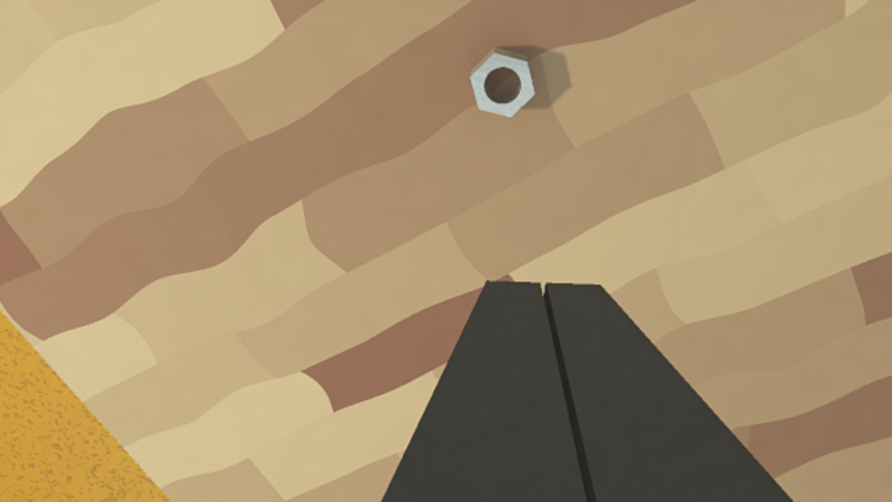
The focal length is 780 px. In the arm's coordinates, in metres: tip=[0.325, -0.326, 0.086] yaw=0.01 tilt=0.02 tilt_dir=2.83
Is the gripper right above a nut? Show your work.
Nut: pixel (509, 101)
Going straight down, the gripper lands at: (520, 104)
Offset right in the image ≈ -0.003 m
Offset up in the image ≈ 0.000 m
Image right, in the arm's axes = (cos(yaw), sin(yaw)) = (cos(0.01), sin(0.01)) = (1.000, 0.010)
Image up, in the arm's axes = (-sin(yaw), cos(yaw)) = (-0.010, 1.000)
Move = offset right × image right + offset up × image up = -0.003 × (1.000, 0.010) + 0.000 × (-0.010, 1.000) = (-0.003, 0.000) m
Target = tip + move = (0.325, -0.326) + (-0.003, 0.000) = (0.322, -0.326) m
Distance to move = √((-0.003)² + 0.000²) = 0.003 m
Lined up (within 0.02 m)? 0.003 < 0.02, so yes
